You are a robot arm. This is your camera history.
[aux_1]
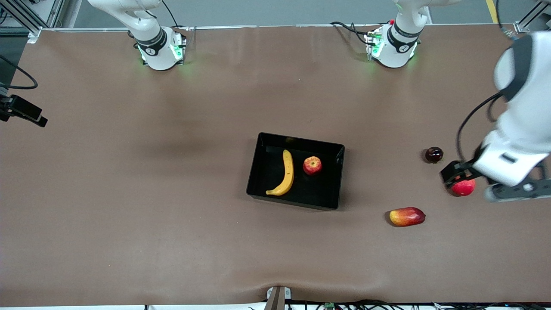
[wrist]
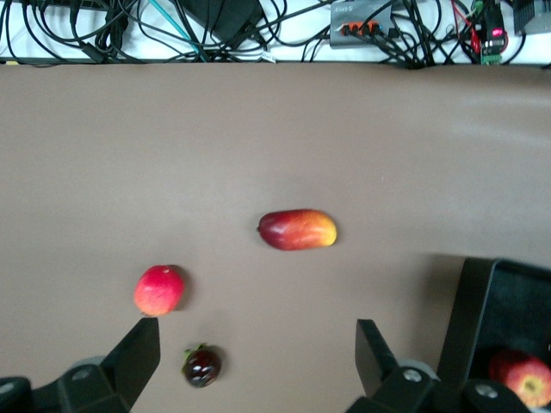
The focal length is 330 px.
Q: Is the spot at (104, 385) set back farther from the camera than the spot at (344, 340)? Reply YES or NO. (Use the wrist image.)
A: NO
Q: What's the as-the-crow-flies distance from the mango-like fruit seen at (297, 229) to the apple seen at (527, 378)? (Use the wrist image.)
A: My estimate is 37 cm.
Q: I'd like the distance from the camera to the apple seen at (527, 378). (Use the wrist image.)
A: The apple seen at (527, 378) sits about 45 cm away.
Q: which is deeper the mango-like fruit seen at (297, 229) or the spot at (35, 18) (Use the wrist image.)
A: The farther one is the spot at (35, 18).
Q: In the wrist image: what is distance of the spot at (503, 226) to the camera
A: 52 cm from the camera.
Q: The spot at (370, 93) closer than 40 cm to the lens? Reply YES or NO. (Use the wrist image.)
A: NO
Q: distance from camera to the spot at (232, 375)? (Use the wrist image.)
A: Depth: 57 cm.
